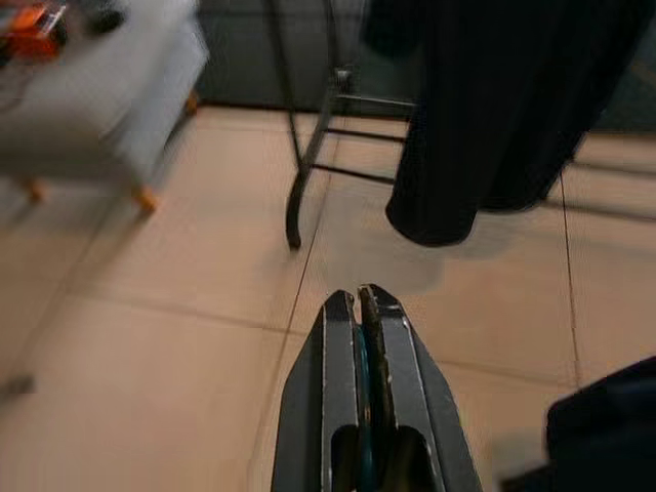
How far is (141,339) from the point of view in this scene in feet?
2.884

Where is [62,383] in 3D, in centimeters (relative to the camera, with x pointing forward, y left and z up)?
(85.1, 55.5, -28.9)

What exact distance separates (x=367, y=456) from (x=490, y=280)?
83.9 cm

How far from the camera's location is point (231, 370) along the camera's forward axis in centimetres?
81.6

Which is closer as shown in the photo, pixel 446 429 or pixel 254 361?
pixel 446 429

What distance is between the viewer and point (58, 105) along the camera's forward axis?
807mm

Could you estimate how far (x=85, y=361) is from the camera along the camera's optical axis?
2.857ft

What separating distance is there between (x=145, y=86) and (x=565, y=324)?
0.943m

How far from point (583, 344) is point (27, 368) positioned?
112.1cm

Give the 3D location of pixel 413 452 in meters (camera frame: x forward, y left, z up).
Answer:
(0.066, -0.013, -0.033)

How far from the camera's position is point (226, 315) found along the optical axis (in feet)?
2.896

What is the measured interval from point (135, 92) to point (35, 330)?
578 mm

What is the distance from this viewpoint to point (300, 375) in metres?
0.076

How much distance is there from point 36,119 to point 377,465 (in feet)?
3.179

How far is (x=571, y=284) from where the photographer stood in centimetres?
81.8

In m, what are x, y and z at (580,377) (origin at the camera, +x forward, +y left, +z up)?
(0.731, -0.442, -0.237)

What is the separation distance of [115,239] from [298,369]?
1117 mm

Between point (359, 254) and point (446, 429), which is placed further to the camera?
point (359, 254)

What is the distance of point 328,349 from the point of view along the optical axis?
0.077 m

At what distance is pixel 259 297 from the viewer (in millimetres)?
895

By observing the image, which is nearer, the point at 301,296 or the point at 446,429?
the point at 446,429
